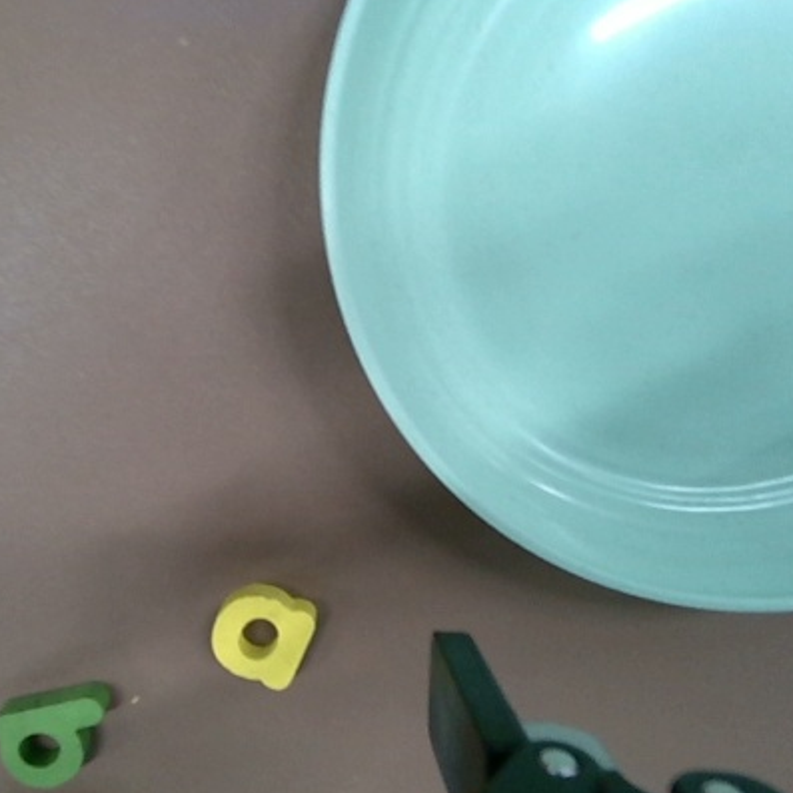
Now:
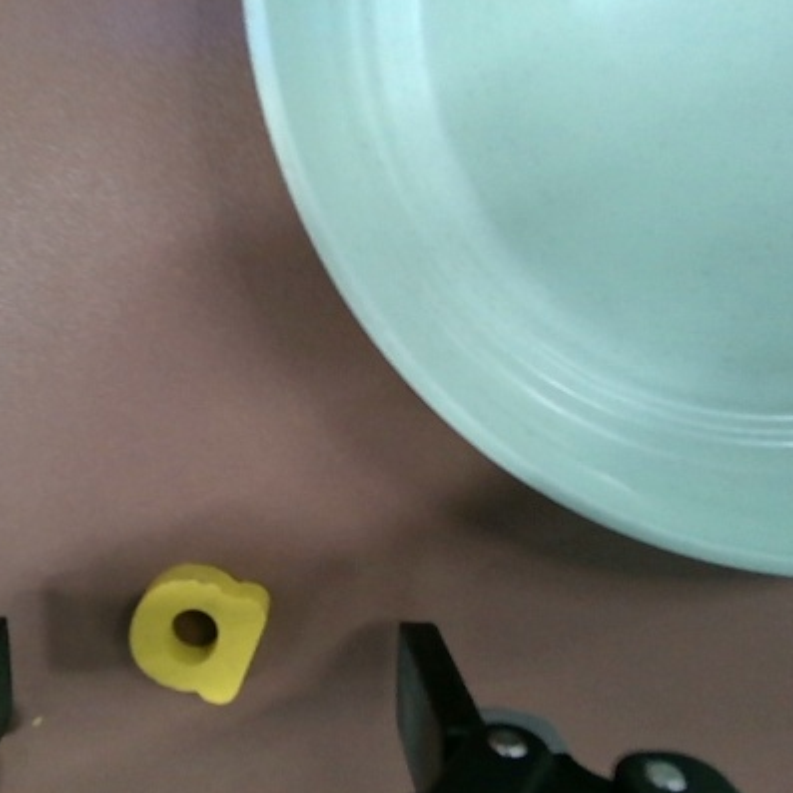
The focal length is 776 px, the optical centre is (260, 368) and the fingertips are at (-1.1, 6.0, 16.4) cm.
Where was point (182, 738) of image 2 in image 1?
[250, 717]
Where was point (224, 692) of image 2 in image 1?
[282, 681]
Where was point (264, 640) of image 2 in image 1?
[312, 642]
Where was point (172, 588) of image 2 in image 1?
[245, 602]
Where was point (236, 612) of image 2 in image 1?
[292, 621]
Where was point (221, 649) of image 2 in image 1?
[279, 648]
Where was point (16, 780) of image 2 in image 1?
[117, 746]
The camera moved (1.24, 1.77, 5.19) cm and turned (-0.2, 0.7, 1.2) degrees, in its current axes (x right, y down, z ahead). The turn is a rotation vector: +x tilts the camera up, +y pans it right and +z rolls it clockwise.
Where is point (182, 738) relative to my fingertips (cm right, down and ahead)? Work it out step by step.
In image 1: (250, 717)
Lens distortion: small
With the camera's turn undone = (250, 717) rotated by (0.2, -0.7, -1.2) degrees = (248, 714)
Disparity in x = 248 − 182 = 66 px
Pixels from centre = 248 − 260 = -12 px
Depth = (focal length × move right − pixels from centre × move ahead) ÷ disparity = (776 × 1.24 − (-12) × 5.19) ÷ 66 = (962.24 − (-62.28)) ÷ 66 = 1024.52 ÷ 66 = 15.5 cm
Right of the camera = (x − centre x) × depth ÷ focal length = (182 − 260) × 15.5 ÷ 776 = -1.6 cm
Down from the camera = (y − centre y) × depth ÷ focal length = (738 − 368) × 15.5 ÷ 776 = 7.4 cm
From the fingertips = (right, down, depth) − fingertips = (-1.6, 7.4, 15.5) − (-1.1, 6.0, 16.4) = (-0.5, 1.4, -0.9) cm
Between the fingers? maybe
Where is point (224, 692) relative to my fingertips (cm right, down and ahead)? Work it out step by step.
In image 1: (282, 681)
Lens distortion: small
With the camera's turn undone = (282, 681) rotated by (0.2, -0.7, -1.2) degrees = (279, 677)
Disparity in x = 279 − 224 = 55 px
Pixels from centre = 279 − 260 = 19 px
Depth = (focal length × move right − pixels from centre × move ahead) ÷ disparity = (776 × 1.24 − 19 × 5.19) ÷ 55 = (962.24 − 98.61) ÷ 55 = 863.63 ÷ 55 = 15.7 cm
Right of the camera = (x − centre x) × depth ÷ focal length = (224 − 260) × 15.7 ÷ 776 = -0.7 cm
Down from the camera = (y − centre y) × depth ÷ focal length = (692 − 368) × 15.7 ÷ 776 = 6.6 cm
From the fingertips = (right, down, depth) − fingertips = (-0.7, 6.6, 15.7) − (-1.1, 6.0, 16.4) = (0.4, 0.6, -0.7) cm
Between the fingers? yes
